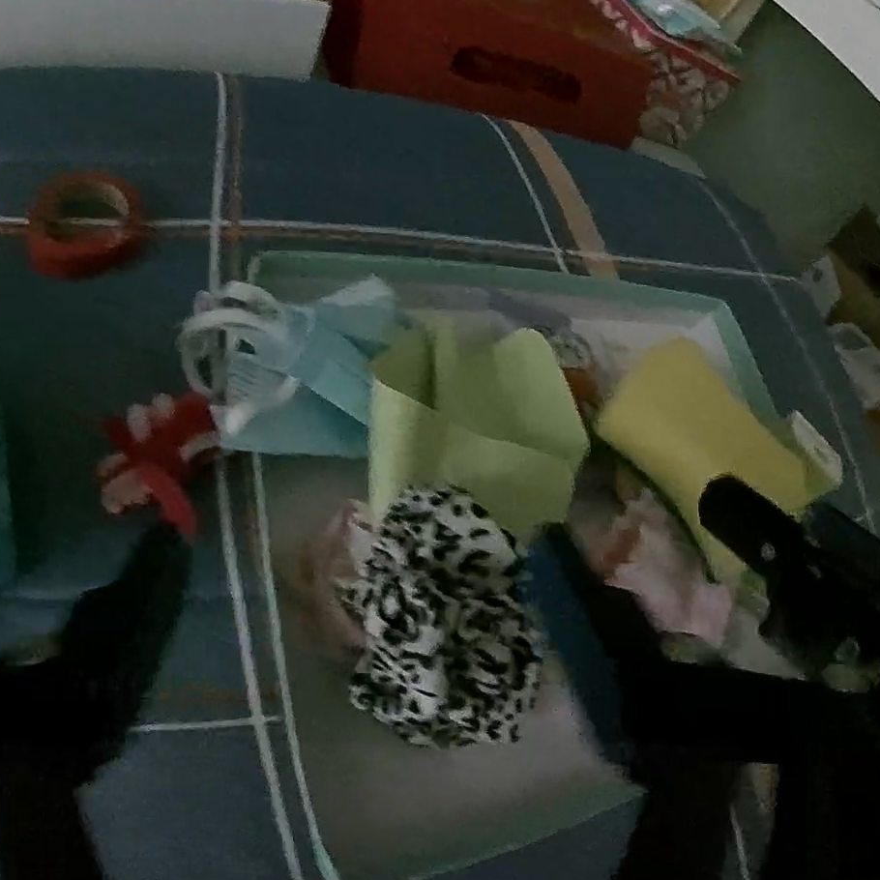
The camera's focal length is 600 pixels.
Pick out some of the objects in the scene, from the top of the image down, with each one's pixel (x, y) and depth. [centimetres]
red tape roll: [80, 225], 25.3 cm
blue face mask: [278, 377], 18.8 cm
yellow sponge: [673, 417], 20.7 cm
light green paper: [499, 422], 21.8 cm
leopard print scrunchie: [452, 657], 15.5 cm

